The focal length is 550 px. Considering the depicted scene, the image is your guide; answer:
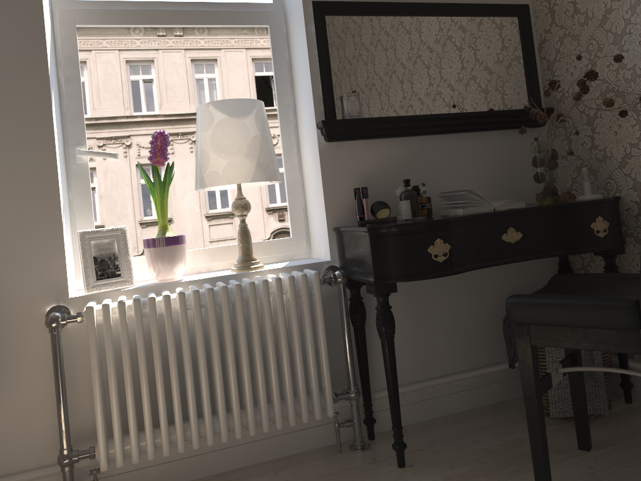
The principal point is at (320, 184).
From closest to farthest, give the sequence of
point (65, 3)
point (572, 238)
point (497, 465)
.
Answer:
point (497, 465), point (572, 238), point (65, 3)

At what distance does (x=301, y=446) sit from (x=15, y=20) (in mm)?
1836

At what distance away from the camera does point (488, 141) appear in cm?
245

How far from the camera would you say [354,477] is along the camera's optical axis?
184 cm

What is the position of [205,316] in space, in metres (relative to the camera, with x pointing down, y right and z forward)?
(0.48, -0.42, 2.01)

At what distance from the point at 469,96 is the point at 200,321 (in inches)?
58.1

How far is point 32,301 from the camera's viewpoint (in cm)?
184

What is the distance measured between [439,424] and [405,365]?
0.26 m

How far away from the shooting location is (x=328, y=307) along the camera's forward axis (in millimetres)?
2164

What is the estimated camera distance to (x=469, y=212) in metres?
2.08

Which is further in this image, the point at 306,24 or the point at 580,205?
the point at 306,24

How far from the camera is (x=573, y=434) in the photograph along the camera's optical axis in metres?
1.98

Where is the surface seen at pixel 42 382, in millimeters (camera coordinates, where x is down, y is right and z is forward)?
(656, -923, 1837)

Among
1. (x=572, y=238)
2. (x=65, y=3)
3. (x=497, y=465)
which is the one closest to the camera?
(x=497, y=465)

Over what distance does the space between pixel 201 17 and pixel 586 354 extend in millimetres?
2024

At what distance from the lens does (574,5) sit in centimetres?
234

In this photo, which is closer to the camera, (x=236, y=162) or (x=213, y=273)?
(x=236, y=162)

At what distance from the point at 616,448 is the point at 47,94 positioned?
7.45 ft

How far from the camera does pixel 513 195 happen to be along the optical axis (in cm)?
247

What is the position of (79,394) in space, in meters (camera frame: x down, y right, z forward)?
(0.71, -0.81, 1.87)

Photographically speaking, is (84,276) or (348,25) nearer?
(84,276)

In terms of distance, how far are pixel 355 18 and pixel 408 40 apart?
0.83 ft

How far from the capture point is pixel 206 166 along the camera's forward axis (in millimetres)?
2053
